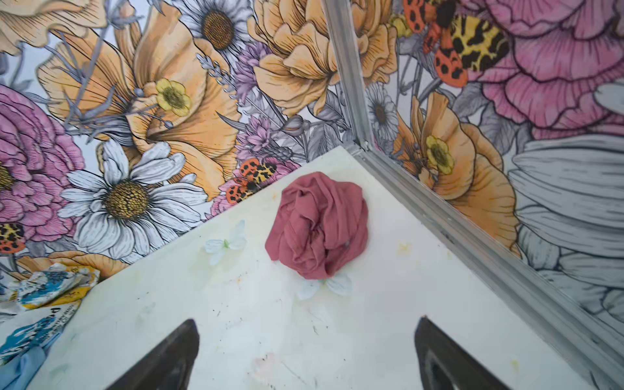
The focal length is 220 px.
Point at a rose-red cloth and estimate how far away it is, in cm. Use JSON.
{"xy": [317, 226], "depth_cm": 33.8}
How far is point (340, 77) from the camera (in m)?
0.489
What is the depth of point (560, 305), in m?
0.245
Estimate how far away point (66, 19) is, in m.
0.334
